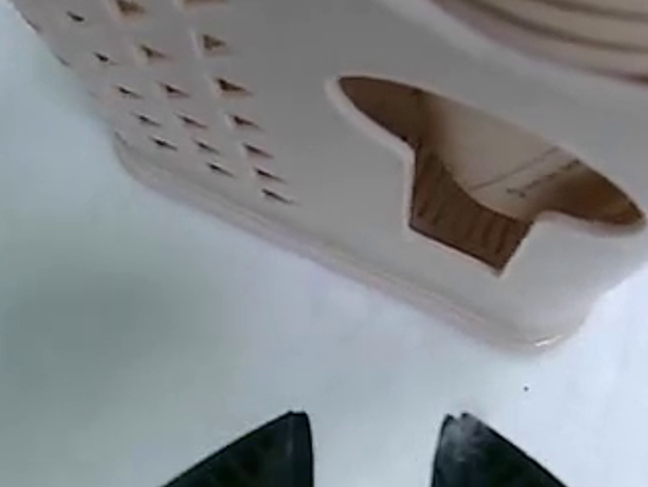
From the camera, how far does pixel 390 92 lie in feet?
0.46

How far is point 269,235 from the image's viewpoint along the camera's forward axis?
0.817ft

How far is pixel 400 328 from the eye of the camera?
24.4 cm

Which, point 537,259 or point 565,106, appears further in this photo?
point 537,259

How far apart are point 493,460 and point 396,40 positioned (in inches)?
2.31

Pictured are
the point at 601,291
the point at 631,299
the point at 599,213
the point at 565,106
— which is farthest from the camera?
the point at 631,299

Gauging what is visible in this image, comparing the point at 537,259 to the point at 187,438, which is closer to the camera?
the point at 537,259

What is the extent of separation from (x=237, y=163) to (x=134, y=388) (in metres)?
0.08

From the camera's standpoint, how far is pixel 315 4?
11.0 cm

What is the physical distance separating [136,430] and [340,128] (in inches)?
5.04

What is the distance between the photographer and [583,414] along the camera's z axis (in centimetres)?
23.5

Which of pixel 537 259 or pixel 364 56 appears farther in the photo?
pixel 537 259

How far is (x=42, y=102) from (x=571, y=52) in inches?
8.43

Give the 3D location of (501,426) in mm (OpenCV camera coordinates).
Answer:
(47, 48, 235)

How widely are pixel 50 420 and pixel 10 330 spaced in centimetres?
2.8

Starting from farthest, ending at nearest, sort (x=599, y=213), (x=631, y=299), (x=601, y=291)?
(x=631, y=299)
(x=601, y=291)
(x=599, y=213)

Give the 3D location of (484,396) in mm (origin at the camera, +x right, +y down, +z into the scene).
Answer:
(43, 41, 238)

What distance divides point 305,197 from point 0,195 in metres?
0.11

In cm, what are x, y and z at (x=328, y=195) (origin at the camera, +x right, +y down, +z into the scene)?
(0.1, -1.0, 19.3)

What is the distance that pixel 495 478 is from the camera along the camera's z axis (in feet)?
0.39

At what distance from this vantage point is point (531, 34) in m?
0.09

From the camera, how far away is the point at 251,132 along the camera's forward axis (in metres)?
0.18

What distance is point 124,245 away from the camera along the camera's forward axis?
25.7 cm
